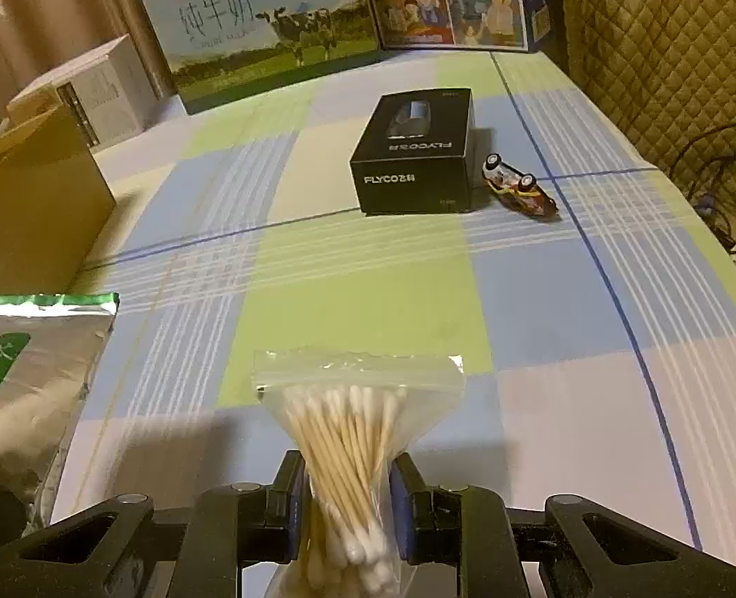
Guess how far the small toy car at pixel [520, 192] is from the lens.
12.7in
Guess how far the padded chair at pixel [662, 34] is from the lens.
24.4in
Guess how far the black FLYCO box at pixel [415, 152] is from the lens.
13.6in
Guess how far the point at [629, 243] is from the lens.
11.8in
Guess how far the point at [529, 46] is from the lens.
22.7in
Guess how far the point at [613, 94] is from the lens.
26.6in
Does the point at [94, 282] or the point at [280, 542] sit farther from the camera?
The point at [94, 282]
Identify the one closer to the camera: the point at [537, 529] or the point at [385, 85].
The point at [537, 529]
